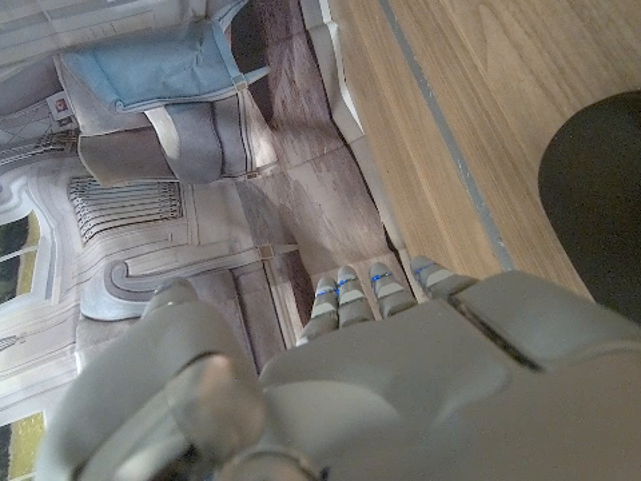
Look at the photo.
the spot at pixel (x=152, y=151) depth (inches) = 24.4
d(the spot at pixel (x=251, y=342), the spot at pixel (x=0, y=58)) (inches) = 34.0
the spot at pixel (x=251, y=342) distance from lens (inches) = 17.1
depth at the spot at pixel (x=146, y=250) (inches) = 18.5
